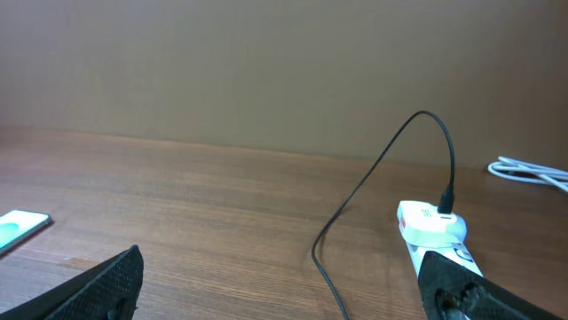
Prompt: Depth of the surface at (558, 132) from the viewer?
Response: 532mm.

Prompt: Estimate depth: the plain beige wall @ (265, 61).
Response: 574mm.

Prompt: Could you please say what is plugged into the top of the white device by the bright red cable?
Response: The cable there is black, not red.

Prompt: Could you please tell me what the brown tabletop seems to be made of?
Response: Wood, or a wood-look laminate

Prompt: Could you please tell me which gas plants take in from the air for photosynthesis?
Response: Carbon dioxide

Prompt: how far is the surface at (455, 19) from the plain beige wall @ (265, 61) in real life
Response: 343mm.

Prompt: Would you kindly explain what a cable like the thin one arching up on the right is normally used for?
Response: It is normally used to carry electrical power or data to a device.

